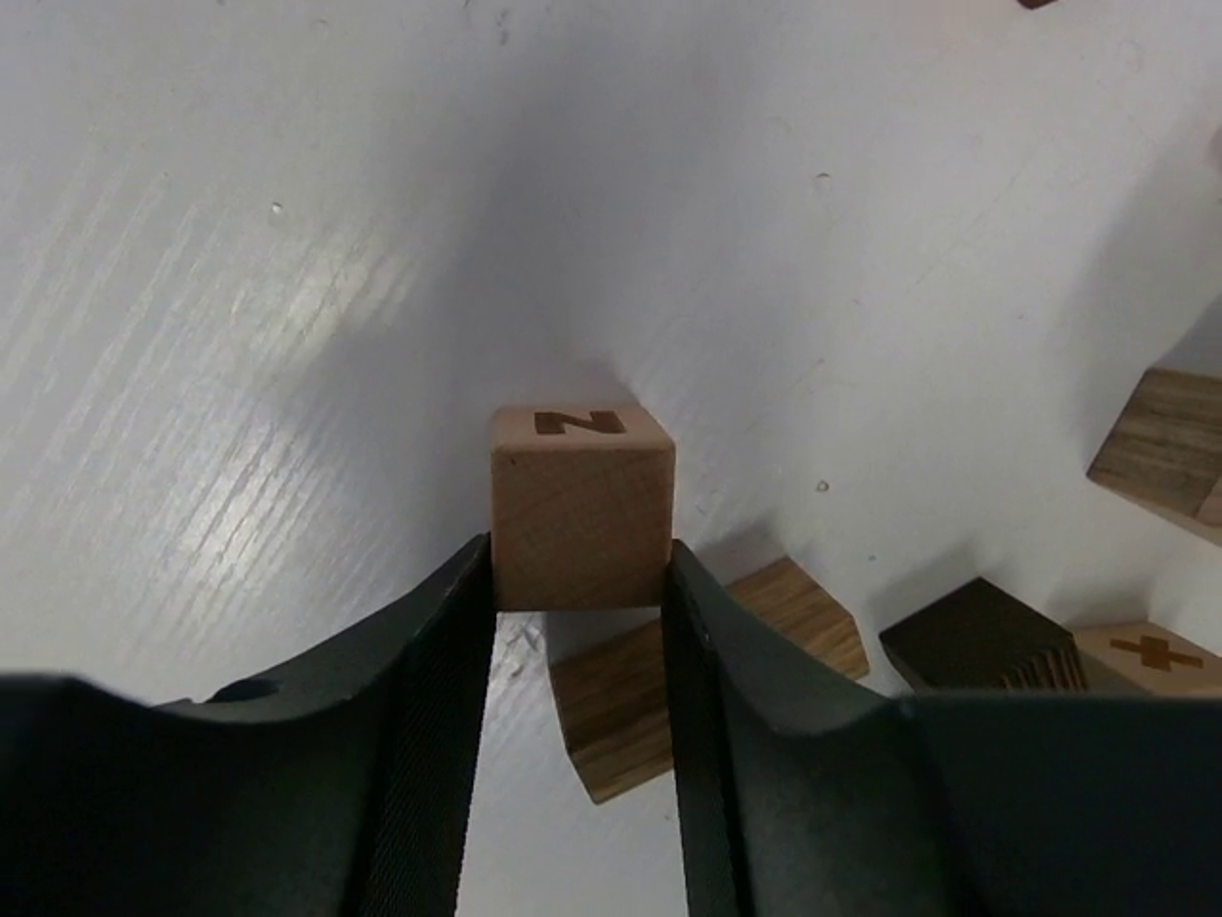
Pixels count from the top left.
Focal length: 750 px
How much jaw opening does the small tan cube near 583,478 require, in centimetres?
Maybe 3.0 centimetres.

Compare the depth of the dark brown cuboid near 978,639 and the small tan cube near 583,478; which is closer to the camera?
Should be the small tan cube.

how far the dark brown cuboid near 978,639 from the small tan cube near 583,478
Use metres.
0.099 metres or so.

